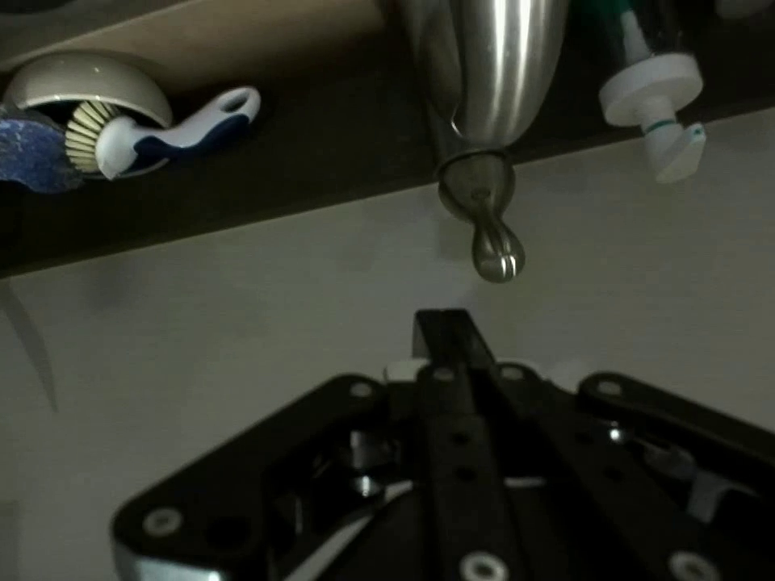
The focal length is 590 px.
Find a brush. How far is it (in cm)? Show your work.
Position in the image: (107, 140)
Endpoints: (64, 143), (246, 127)
Size in the image = sqrt((246 - 64)^2 + (143 - 127)^2) = 183 px
Physical size ≈ 13.9 cm
Distance = focal length * physical size / size in the image = 590 * 13.9 / 183 = 44.8 cm
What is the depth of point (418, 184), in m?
0.501
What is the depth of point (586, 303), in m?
0.476
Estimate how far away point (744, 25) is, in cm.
42.8
